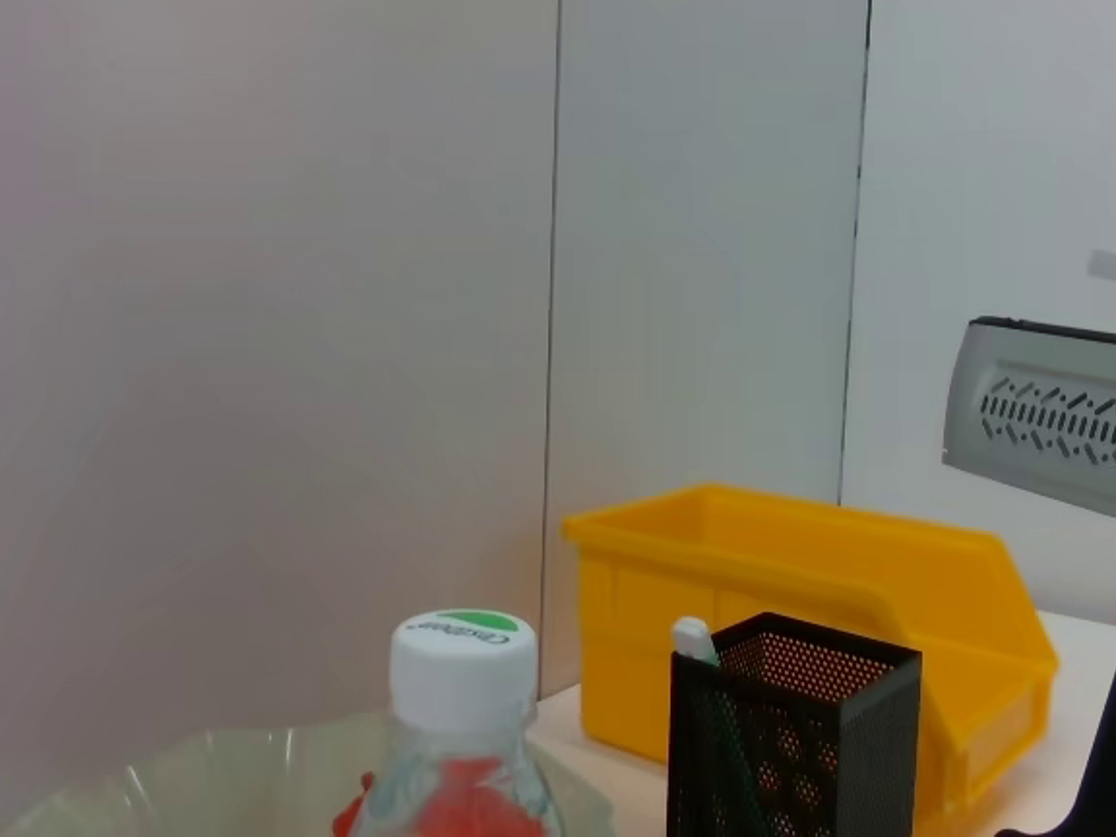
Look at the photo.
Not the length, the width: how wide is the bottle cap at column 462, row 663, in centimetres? 3.0 centimetres or so.
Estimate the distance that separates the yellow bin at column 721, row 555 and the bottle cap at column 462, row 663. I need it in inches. Close to 12.8 inches.
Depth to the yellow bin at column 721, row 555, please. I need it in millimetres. Estimated at 552 millimetres.
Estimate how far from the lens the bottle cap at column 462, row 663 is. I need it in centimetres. The bottle cap at column 462, row 663 sits about 24.0 centimetres away.
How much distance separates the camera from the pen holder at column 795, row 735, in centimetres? Around 41.8 centimetres.
